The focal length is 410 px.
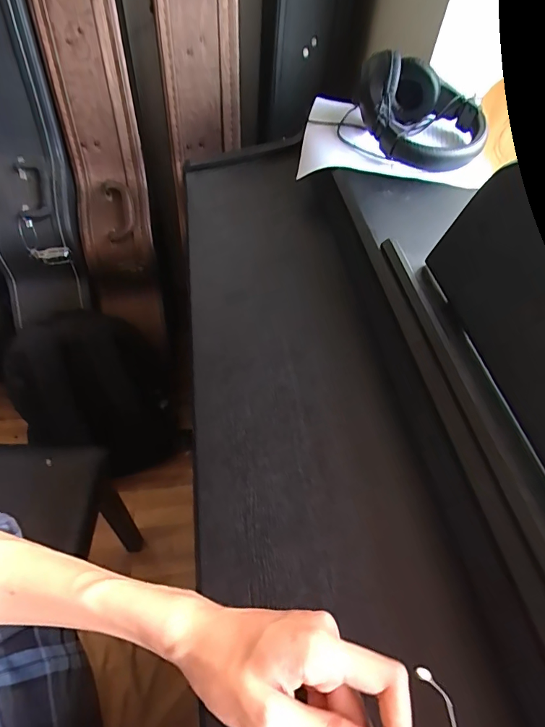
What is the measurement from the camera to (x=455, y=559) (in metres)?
0.312

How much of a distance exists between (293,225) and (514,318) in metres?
0.314

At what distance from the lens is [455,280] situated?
41.8 cm

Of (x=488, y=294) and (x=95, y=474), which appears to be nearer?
(x=488, y=294)

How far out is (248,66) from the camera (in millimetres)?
976

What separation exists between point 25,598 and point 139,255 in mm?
818

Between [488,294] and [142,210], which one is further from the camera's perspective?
[142,210]

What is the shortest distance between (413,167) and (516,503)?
1.533ft

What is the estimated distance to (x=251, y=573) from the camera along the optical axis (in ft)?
1.039

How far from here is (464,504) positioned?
30.9 cm

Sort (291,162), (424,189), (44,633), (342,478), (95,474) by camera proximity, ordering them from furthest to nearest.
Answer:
(95,474), (291,162), (424,189), (44,633), (342,478)

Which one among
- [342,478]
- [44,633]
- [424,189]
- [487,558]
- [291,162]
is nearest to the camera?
[487,558]

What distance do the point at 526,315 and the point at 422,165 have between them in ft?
0.875

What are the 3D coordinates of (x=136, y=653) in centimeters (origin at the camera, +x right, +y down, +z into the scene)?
(-15.3, 32.7, 46.5)

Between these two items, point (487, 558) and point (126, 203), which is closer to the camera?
point (487, 558)

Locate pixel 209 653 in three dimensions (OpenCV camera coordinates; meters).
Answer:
(-0.037, 0.168, 0.239)

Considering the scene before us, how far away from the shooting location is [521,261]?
402mm

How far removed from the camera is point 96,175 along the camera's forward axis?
38.52 inches

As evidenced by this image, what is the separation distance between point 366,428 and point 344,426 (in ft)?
0.068

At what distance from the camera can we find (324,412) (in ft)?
1.317

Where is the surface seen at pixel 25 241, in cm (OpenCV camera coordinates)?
(-53.5, -26.5, 89.4)

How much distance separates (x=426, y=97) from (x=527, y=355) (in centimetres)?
42.1

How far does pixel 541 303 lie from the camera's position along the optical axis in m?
0.416
